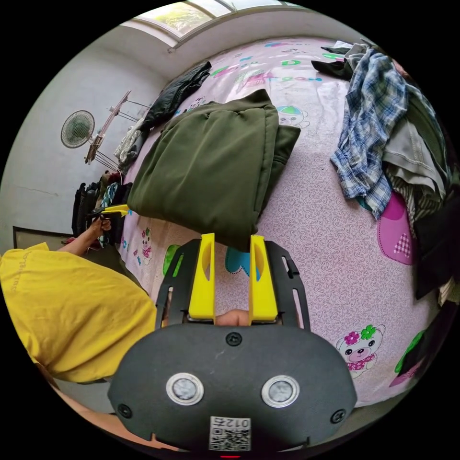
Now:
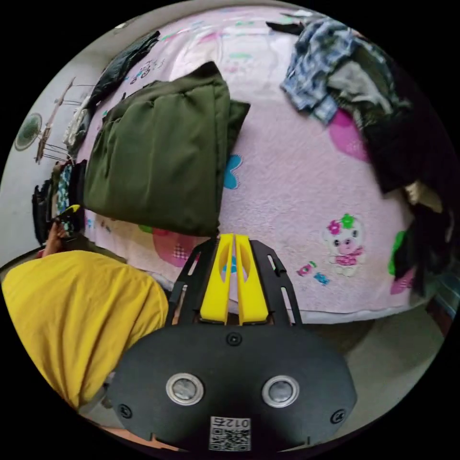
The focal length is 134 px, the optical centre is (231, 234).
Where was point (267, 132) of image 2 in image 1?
[309, 225]
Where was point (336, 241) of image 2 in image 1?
[348, 350]
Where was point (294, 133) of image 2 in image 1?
[340, 230]
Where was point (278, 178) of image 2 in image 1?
[309, 282]
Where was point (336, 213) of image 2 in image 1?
[359, 325]
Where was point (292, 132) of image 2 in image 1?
[337, 229]
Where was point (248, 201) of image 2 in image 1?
hidden
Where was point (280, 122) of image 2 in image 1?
[326, 213]
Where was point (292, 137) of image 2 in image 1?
[335, 235]
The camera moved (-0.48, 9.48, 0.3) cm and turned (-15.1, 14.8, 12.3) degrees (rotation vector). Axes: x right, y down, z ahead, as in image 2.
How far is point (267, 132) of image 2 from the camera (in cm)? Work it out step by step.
Same point in image 1: (309, 225)
Lens distortion: too large to triangulate
Depth: about 19.0 cm
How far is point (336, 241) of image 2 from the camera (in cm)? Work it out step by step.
Same point in image 1: (348, 350)
Lens distortion: too large to triangulate
Depth: about 20.0 cm
